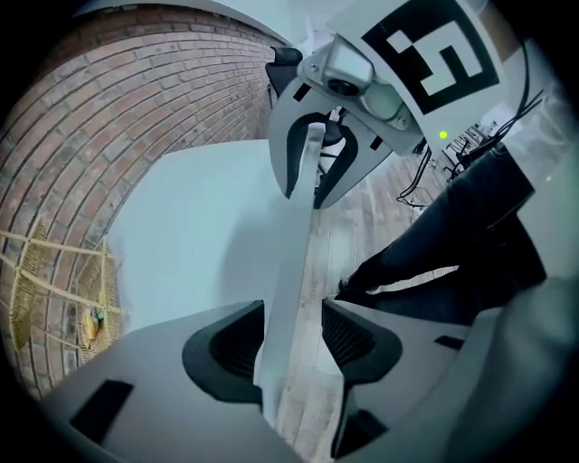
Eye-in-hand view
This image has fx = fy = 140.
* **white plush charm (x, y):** white plush charm not visible
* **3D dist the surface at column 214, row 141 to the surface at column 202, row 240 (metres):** 0.856
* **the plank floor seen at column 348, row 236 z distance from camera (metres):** 1.003
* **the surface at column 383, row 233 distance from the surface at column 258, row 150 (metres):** 1.091
